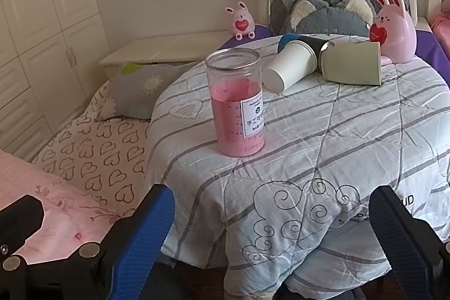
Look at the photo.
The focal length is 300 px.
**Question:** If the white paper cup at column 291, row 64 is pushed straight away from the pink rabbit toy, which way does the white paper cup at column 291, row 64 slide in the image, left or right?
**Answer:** left

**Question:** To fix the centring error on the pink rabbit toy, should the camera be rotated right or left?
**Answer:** right

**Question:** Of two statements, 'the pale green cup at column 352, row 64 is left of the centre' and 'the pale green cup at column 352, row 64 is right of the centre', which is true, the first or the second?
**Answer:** the second

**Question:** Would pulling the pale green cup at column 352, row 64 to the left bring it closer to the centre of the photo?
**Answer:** yes

